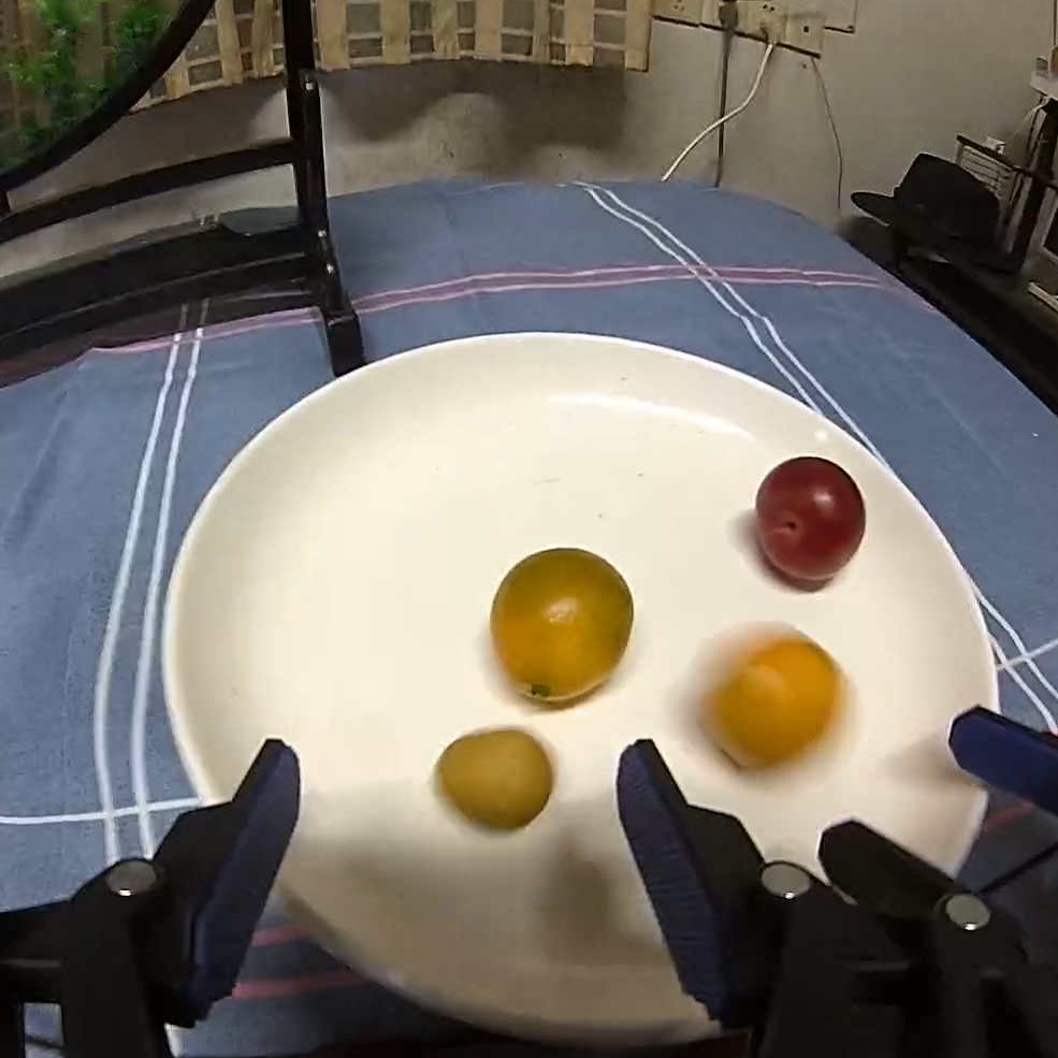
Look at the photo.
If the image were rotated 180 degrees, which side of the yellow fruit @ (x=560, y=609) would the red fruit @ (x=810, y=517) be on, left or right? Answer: left
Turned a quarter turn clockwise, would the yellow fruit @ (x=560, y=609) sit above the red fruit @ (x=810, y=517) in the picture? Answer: yes
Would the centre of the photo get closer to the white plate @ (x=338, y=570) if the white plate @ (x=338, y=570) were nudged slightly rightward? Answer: yes
